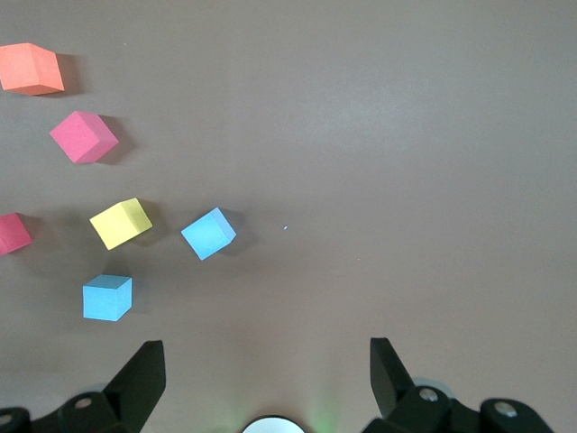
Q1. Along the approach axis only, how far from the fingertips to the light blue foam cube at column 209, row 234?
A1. Roughly 41.4 cm.

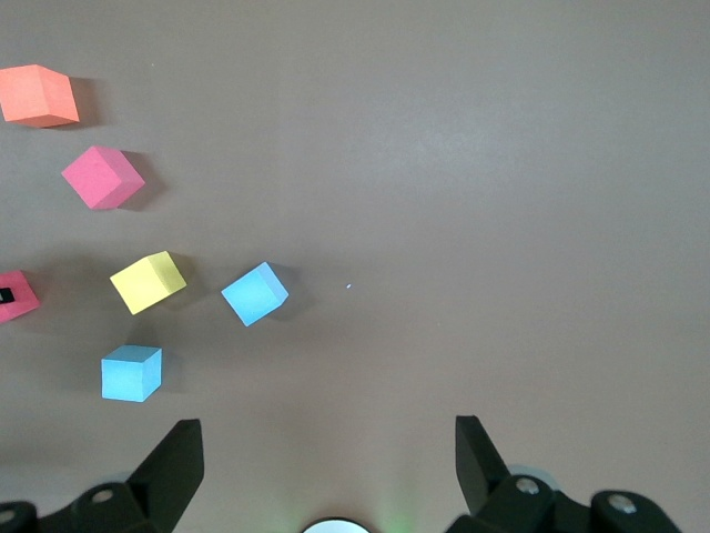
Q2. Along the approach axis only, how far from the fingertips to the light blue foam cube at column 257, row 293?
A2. Roughly 41.8 cm.

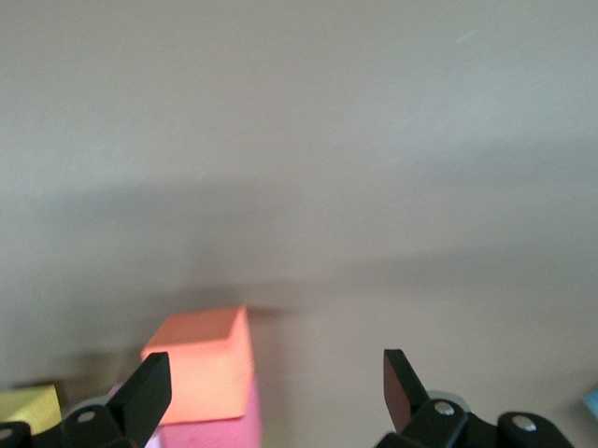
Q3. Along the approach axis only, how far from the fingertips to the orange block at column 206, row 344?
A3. Roughly 7.6 cm.

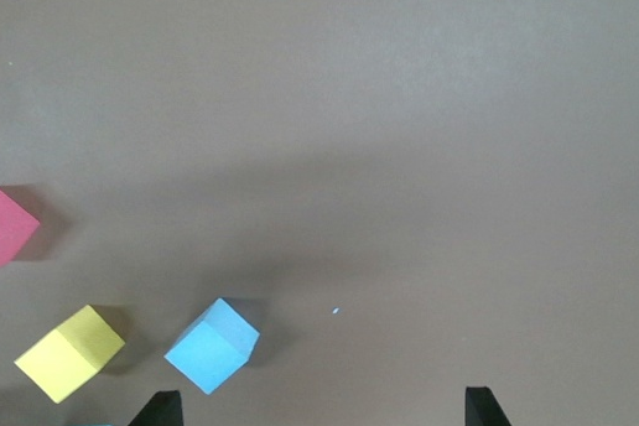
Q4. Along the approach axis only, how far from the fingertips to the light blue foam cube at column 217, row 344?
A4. Roughly 30.2 cm.

